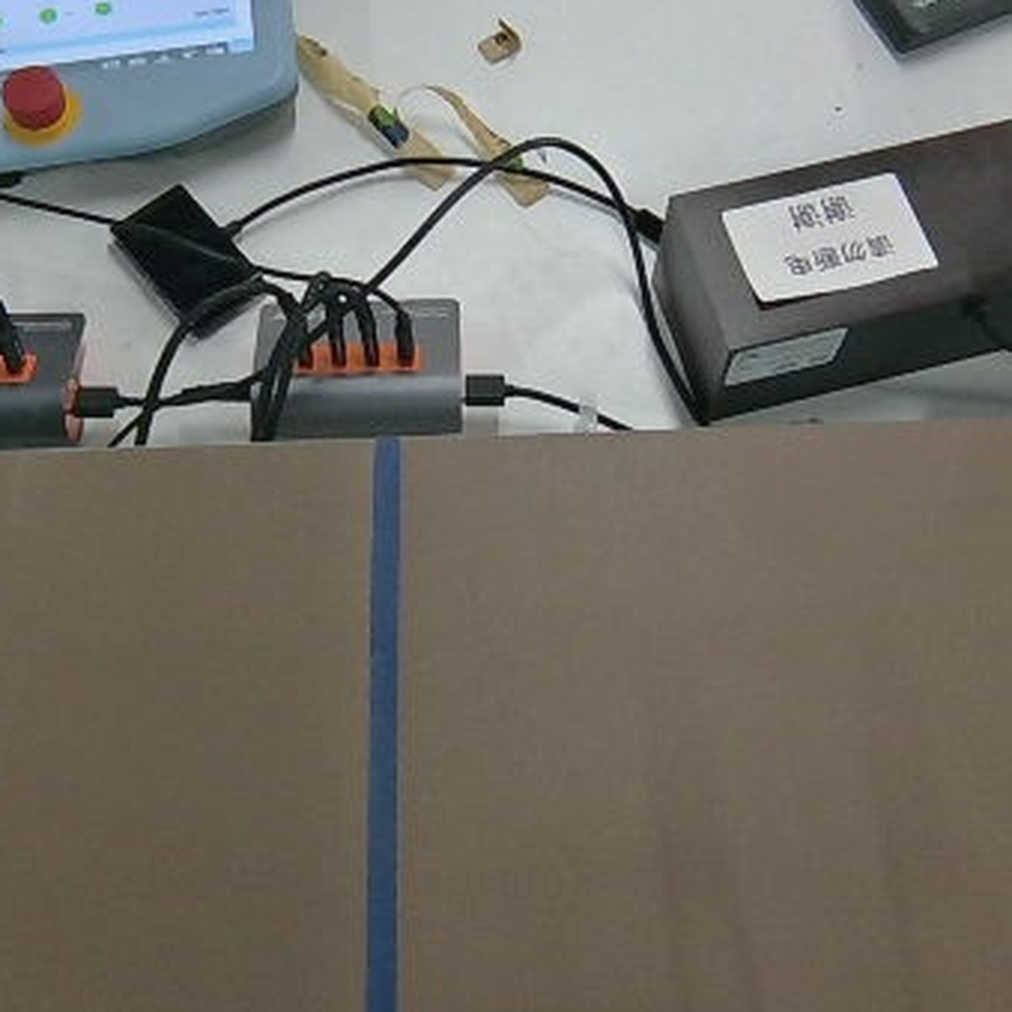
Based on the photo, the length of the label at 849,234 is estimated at 0.078 m.
